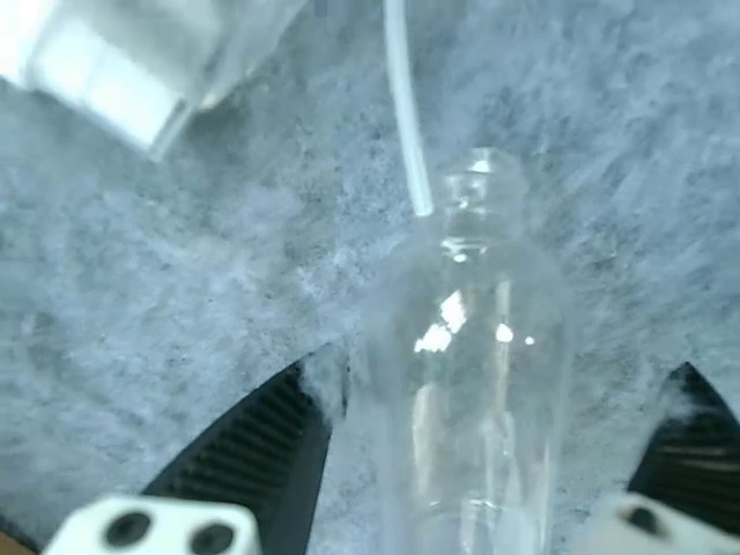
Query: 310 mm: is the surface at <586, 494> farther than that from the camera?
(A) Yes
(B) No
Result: B
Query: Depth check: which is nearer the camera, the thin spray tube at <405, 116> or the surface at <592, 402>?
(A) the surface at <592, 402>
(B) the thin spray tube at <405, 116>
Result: B
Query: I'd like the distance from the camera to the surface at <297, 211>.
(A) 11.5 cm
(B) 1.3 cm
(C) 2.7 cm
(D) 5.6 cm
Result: A
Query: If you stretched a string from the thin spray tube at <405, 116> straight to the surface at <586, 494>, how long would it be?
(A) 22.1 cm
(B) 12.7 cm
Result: B
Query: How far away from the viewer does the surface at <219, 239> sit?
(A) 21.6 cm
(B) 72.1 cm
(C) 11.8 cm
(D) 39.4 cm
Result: C
